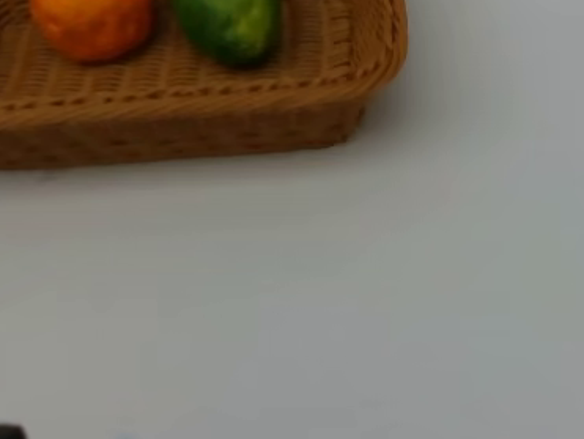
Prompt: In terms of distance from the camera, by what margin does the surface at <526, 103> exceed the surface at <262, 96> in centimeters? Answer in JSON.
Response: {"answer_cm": 7.3}

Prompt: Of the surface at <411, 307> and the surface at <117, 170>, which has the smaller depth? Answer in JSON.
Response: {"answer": "surface at <411, 307>"}

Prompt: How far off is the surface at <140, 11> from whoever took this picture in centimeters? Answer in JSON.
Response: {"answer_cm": 60.1}

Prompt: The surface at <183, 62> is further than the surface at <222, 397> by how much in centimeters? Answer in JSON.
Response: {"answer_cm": 18.0}

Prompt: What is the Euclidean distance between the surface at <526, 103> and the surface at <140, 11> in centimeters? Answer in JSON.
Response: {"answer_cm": 24.5}

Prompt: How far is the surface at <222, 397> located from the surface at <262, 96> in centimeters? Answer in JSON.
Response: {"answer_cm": 14.8}

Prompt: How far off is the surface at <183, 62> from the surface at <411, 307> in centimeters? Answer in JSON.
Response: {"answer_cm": 24.7}

